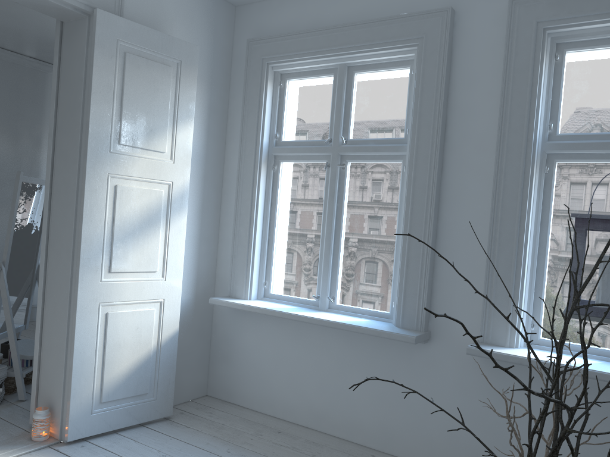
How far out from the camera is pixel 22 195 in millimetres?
3525

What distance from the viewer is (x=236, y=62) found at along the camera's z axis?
3763 millimetres

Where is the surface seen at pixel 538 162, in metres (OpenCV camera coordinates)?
(1.18, -0.38, 2.68)

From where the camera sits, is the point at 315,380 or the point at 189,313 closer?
the point at 315,380

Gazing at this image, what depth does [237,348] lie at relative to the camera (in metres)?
3.70

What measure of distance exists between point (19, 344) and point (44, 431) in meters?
1.01

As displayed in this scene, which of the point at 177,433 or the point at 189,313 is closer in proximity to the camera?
the point at 177,433

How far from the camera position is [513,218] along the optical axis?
2.67m

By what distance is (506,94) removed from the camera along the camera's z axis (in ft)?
8.85

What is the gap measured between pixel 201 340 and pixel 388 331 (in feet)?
4.93

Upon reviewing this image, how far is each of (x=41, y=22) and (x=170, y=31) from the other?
1.86m

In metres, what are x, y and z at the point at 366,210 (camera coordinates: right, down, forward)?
(0.38, -0.17, 3.27)

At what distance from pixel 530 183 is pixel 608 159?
1.20 ft

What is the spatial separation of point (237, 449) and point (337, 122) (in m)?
2.04

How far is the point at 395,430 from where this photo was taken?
305cm

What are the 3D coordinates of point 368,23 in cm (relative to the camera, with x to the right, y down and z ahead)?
(38, -127, 313)

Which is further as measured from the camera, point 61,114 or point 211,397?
point 211,397

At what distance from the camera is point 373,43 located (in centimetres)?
311

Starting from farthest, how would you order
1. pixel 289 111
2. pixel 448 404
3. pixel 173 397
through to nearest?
pixel 289 111 > pixel 173 397 > pixel 448 404

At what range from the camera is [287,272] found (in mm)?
3584

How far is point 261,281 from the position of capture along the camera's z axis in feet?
11.9

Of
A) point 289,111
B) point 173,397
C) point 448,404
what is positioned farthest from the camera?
point 289,111

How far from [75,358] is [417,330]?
6.11 feet
